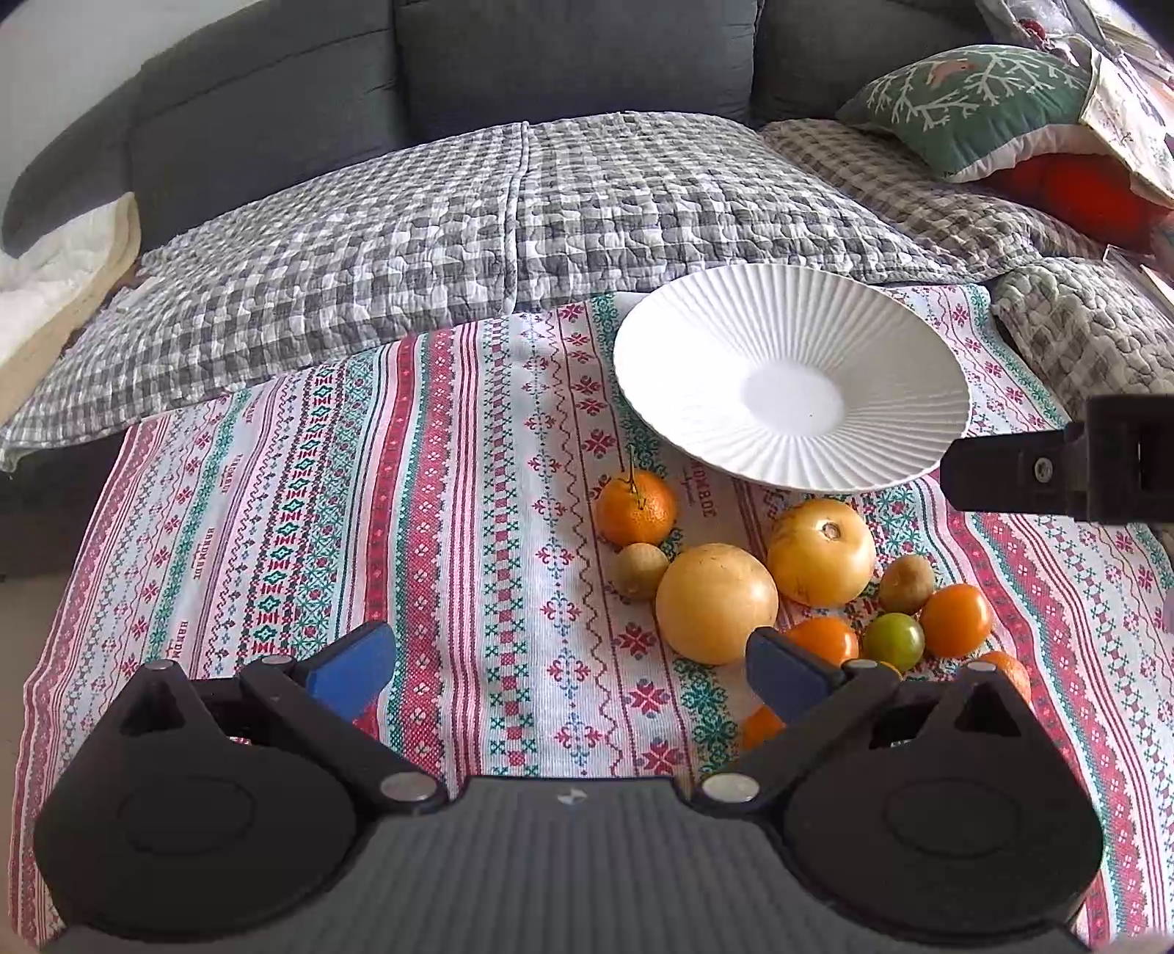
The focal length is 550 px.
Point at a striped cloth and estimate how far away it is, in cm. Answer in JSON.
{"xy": [422, 481], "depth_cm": 30.4}
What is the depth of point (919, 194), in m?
0.42
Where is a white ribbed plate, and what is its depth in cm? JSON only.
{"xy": [789, 376], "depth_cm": 32.3}
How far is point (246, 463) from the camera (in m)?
0.35
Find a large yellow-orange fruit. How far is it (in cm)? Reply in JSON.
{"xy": [715, 594], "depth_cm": 20.7}
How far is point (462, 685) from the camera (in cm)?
22.7
